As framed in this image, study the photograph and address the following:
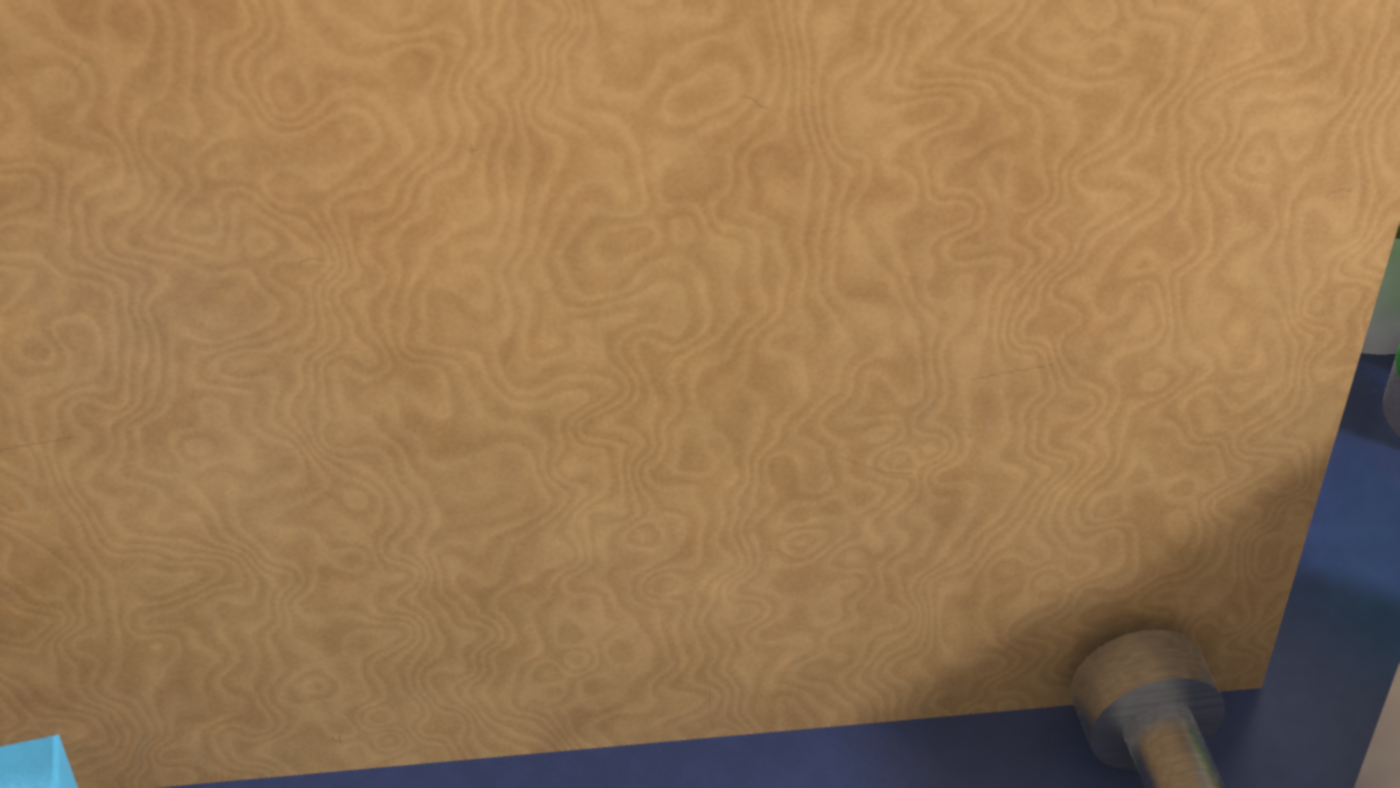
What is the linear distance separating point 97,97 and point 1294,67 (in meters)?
0.202

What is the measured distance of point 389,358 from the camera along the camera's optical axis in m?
0.334

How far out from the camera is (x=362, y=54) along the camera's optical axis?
0.964 ft

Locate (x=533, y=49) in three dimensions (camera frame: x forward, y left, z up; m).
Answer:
(0.297, 0.027, 0.056)

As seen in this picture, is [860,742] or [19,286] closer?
[19,286]

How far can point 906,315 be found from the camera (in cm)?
34.1

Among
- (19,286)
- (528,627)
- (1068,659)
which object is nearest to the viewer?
(19,286)

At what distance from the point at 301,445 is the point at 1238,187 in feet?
0.592

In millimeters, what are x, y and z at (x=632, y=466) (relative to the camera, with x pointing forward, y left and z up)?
(358, 13, -14)

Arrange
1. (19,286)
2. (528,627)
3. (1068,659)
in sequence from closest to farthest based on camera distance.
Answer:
(19,286) → (528,627) → (1068,659)

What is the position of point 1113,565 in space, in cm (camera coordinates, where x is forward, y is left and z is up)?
(39.2, -8.9, -3.7)

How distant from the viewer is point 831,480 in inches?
14.43

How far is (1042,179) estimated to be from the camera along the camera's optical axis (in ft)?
1.065

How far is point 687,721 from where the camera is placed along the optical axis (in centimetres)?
41.0

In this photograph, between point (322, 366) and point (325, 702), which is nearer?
point (322, 366)

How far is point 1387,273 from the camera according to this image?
1.646 feet

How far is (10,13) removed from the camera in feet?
0.927

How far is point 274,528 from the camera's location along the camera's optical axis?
0.358m

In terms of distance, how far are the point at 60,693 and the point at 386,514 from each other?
8.5cm

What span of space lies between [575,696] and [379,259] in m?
0.124

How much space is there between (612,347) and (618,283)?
0.048ft
